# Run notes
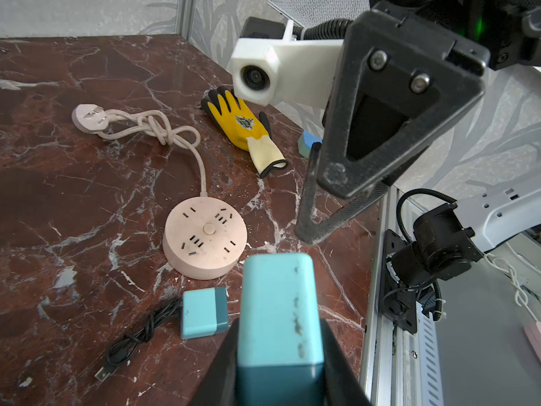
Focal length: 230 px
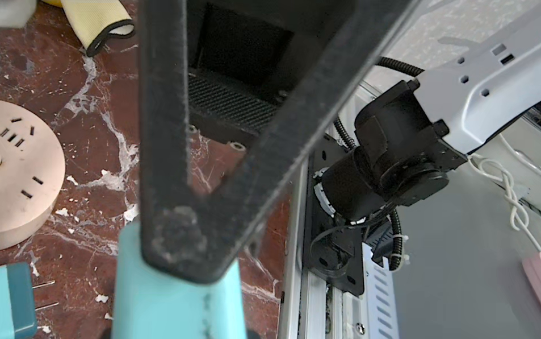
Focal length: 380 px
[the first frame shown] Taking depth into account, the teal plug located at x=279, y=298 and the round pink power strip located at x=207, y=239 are 23 centimetres apart.
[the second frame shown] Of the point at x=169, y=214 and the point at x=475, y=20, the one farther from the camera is the point at x=475, y=20.
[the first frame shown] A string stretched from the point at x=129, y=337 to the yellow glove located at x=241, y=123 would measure 38 centimetres.
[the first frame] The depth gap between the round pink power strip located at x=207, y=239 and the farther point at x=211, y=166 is 12 centimetres.
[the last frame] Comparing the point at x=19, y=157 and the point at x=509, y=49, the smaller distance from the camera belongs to the point at x=19, y=157.
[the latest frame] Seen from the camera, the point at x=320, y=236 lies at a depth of 42 centimetres.
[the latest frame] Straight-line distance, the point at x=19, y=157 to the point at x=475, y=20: 69 centimetres.
